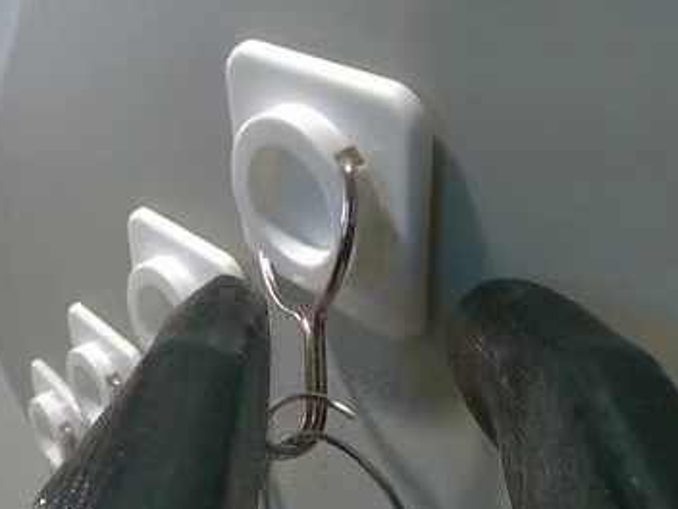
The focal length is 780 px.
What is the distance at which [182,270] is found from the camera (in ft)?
0.530

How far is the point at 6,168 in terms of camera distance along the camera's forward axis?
0.245 meters

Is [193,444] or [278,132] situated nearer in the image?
[193,444]

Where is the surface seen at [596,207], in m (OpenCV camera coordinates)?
(0.030, -0.006, 0.092)

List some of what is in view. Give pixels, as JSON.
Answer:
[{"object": "key ring", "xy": [339, 479]}]

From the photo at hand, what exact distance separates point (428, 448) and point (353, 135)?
52mm

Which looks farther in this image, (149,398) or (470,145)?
(470,145)

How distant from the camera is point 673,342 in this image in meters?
0.089

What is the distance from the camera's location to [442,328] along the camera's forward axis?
0.116 meters

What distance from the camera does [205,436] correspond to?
0.211 feet

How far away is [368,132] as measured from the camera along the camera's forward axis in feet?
0.358

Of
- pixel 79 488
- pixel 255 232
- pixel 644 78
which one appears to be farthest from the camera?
pixel 255 232

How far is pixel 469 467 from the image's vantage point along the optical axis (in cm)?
11.8

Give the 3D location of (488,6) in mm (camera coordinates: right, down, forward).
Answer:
(18, -30, 94)

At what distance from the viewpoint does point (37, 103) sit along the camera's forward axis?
0.691 feet

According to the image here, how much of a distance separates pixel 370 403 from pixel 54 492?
3.03 inches

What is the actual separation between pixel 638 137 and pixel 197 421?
57mm
